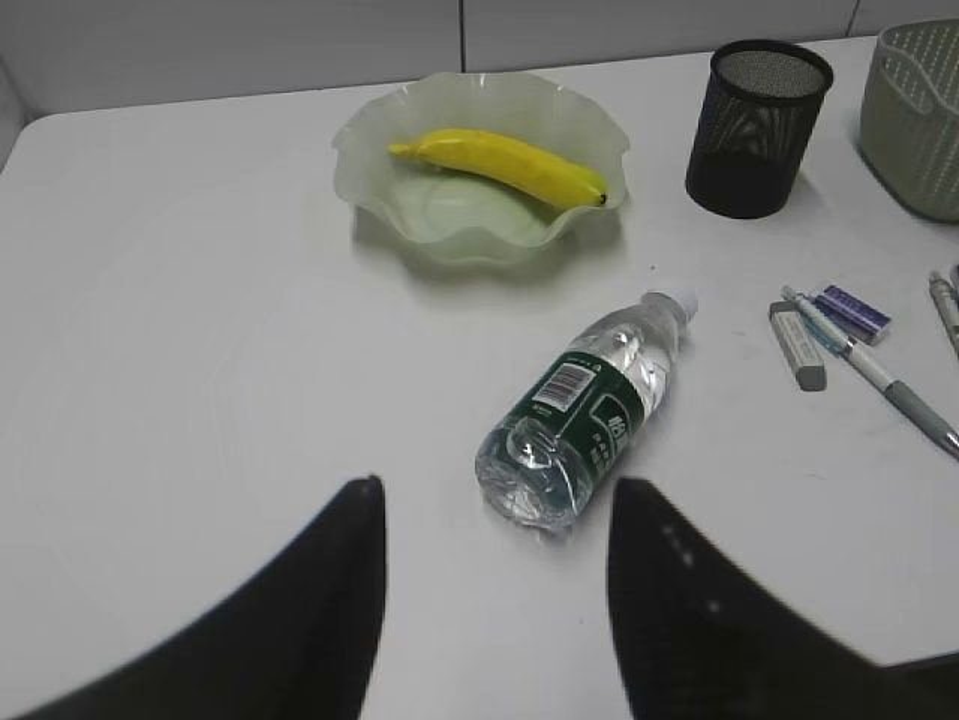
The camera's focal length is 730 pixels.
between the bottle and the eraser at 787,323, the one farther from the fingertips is the eraser.
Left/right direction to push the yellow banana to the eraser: right.
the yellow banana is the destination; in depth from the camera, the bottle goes farther
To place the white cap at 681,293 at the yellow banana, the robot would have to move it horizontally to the left in the image.
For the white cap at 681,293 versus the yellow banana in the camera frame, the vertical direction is down.
